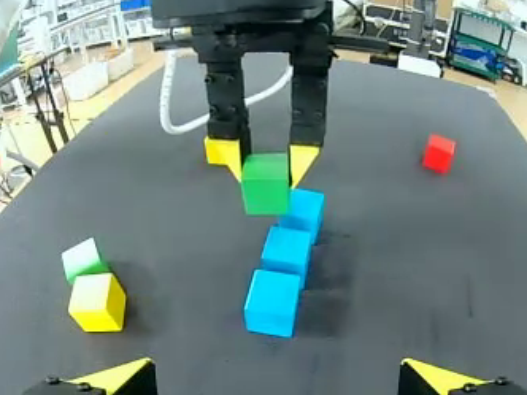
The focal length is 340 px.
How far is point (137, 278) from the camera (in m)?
0.240
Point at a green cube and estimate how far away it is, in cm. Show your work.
Position in the image: (267, 170)
Edges: (265, 154), (265, 214)
Apparent size = 214 − 154 = 60 px
Real size ≈ 4.1 cm
Depth = focal length × real size ÷ apparent size = 340 × 4.1 ÷ 60 = 23.2 cm
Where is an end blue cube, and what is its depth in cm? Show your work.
Position in the image: (273, 294)
Edges: (266, 333), (277, 272)
Apparent size = √((277 − 266)² + (333 − 272)²) = 62 px
Real size ≈ 3.9 cm
Depth = focal length × real size ÷ apparent size = 340 × 3.9 ÷ 62 = 21.4 cm
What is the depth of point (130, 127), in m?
0.402
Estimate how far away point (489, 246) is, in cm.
27.2
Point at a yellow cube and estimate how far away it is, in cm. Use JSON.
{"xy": [97, 305], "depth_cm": 18.9}
